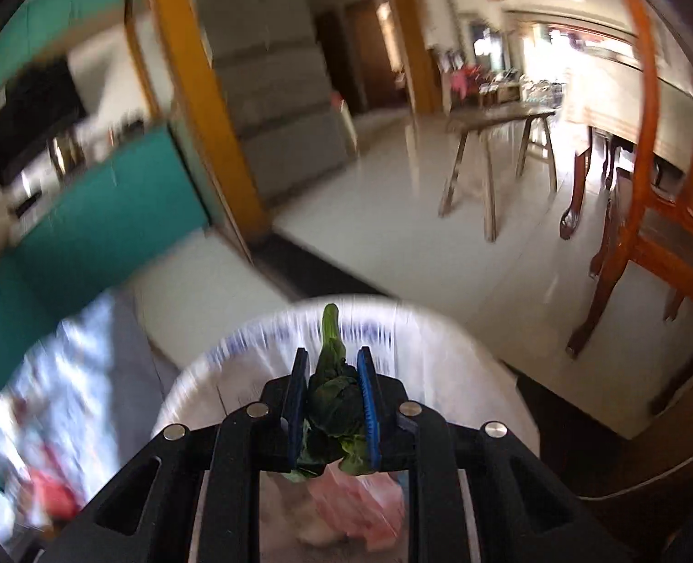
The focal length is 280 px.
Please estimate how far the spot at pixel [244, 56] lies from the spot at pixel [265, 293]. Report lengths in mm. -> 1348
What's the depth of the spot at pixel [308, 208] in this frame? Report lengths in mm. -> 1556
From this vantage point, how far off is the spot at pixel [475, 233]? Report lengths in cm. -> 108.0
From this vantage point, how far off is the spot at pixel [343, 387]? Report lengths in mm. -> 100
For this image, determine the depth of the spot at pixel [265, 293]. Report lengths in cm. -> 106.1
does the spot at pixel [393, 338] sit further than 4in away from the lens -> Yes.
